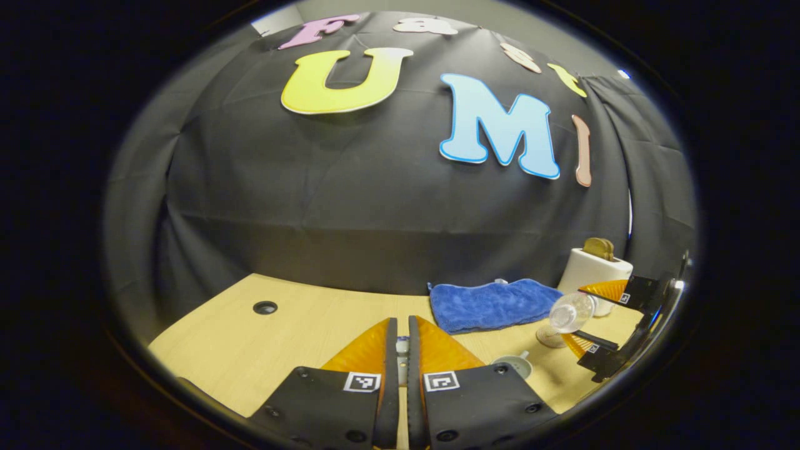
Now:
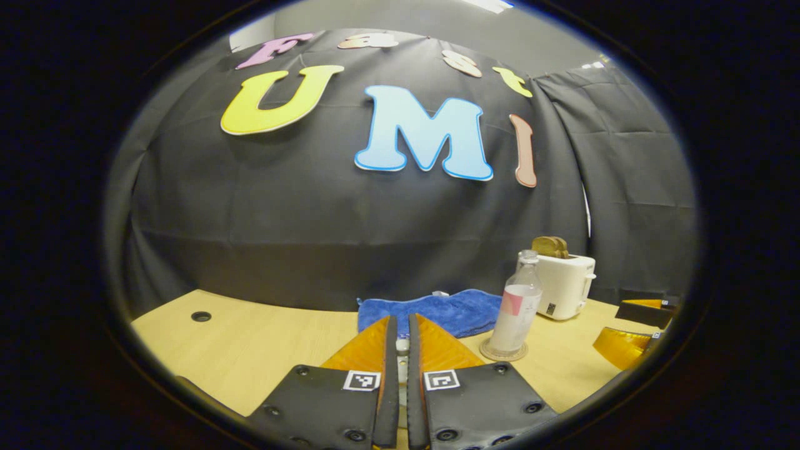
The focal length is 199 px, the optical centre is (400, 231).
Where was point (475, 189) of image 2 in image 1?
[542, 185]
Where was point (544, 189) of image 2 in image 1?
[596, 189]
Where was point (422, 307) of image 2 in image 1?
[488, 293]
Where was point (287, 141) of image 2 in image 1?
[363, 124]
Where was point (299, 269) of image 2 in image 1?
[377, 254]
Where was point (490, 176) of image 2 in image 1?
[557, 175]
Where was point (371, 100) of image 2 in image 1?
[448, 88]
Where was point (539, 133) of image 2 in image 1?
[594, 134]
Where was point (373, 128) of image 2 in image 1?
[455, 118]
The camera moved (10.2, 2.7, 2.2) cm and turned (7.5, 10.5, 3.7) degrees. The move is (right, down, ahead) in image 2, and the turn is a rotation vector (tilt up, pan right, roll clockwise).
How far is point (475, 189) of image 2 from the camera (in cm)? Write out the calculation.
Match in image 1: (542, 185)
Lens distortion: too large to triangulate
Estimated depth ≈ 51.3 cm
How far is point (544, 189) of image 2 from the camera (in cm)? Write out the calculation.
Match in image 1: (596, 189)
Lens distortion: too large to triangulate
Estimated depth ≈ 60.7 cm
